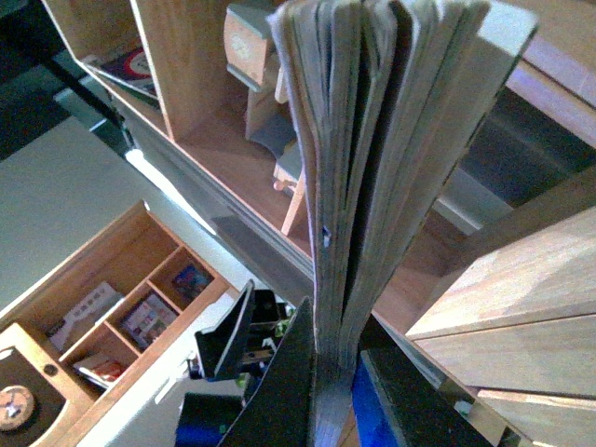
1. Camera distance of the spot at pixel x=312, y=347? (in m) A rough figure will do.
Estimated at 0.08 m.
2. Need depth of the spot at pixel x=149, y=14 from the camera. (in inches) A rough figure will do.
About 19 in from the camera.
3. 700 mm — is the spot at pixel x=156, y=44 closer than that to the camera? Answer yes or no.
Yes
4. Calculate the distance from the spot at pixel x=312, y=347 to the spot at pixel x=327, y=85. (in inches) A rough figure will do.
Roughly 2 in.
